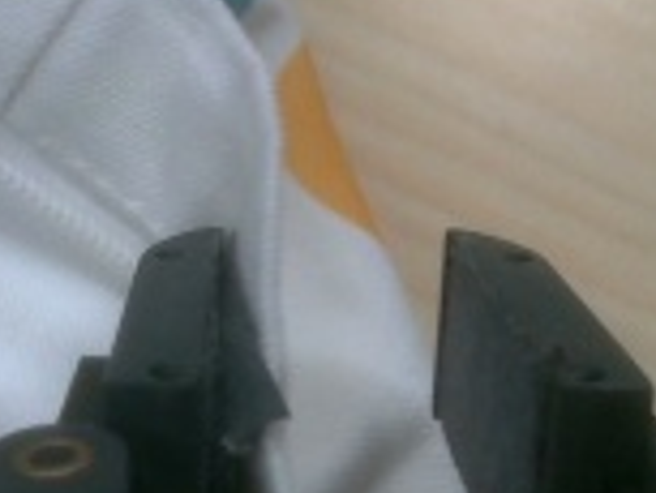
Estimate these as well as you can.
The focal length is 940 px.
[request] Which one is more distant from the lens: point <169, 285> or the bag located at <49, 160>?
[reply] The bag located at <49, 160>
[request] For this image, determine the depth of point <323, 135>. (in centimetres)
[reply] 18.3 centimetres
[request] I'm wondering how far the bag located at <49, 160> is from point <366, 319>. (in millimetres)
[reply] 61 millimetres
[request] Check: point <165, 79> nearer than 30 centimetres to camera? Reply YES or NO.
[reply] YES
